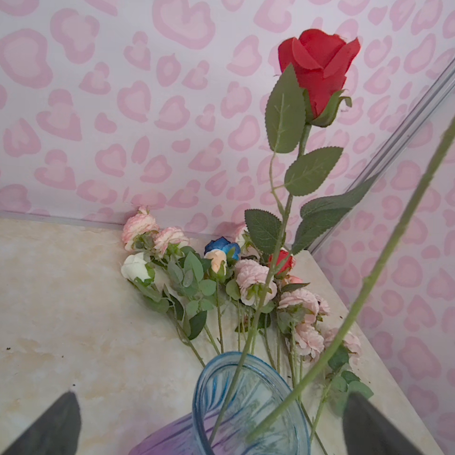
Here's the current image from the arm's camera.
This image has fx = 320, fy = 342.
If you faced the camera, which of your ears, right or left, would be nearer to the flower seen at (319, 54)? Left
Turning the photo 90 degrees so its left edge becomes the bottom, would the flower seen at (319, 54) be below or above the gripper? Above
